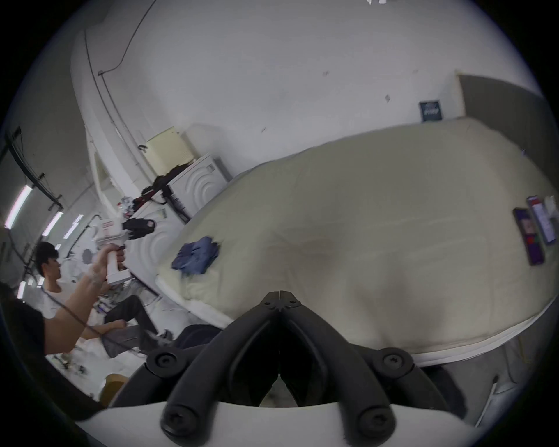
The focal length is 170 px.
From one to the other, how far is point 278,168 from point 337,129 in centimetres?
53.3

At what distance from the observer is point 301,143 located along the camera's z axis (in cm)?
120.7

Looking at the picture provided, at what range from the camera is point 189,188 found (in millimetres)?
1244

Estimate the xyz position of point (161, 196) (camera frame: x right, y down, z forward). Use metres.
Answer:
(-0.900, -0.206, 1.036)

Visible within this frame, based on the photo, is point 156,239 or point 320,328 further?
point 156,239

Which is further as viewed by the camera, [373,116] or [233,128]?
[233,128]

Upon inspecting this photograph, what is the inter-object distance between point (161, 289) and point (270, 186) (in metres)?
0.862

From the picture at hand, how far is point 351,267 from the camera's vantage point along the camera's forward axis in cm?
31.2

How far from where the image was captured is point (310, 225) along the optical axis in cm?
47.2

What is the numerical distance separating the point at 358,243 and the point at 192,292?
1.806ft

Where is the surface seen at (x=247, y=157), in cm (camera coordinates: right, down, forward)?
(-31.5, -63.4, 149.1)

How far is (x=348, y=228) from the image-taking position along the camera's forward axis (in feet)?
1.286

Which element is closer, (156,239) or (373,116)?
(373,116)

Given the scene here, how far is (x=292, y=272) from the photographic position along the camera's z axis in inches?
14.71

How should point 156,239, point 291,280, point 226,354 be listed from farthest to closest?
point 156,239
point 291,280
point 226,354

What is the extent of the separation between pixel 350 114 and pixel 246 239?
106.5 cm

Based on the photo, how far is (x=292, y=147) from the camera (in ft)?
4.141

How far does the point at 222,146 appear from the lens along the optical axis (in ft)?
4.894

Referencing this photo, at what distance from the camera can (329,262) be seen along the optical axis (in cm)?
34.9

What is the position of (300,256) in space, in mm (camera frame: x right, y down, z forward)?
(52, 81, 401)

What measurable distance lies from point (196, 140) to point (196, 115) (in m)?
0.310

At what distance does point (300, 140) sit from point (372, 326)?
1.286m

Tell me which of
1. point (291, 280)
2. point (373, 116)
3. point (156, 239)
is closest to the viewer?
point (291, 280)
